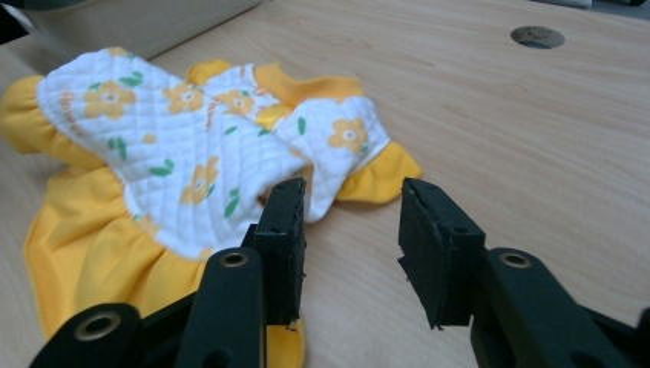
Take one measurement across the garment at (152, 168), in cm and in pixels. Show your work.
Real size: about 23.9 cm
Edges: (36, 217), (357, 84)
Apparent size = sqrt((357 - 36)^2 + (217 - 84)^2) = 347 px
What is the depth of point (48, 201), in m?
0.223
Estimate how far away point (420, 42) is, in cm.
34.8
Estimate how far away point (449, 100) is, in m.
0.280
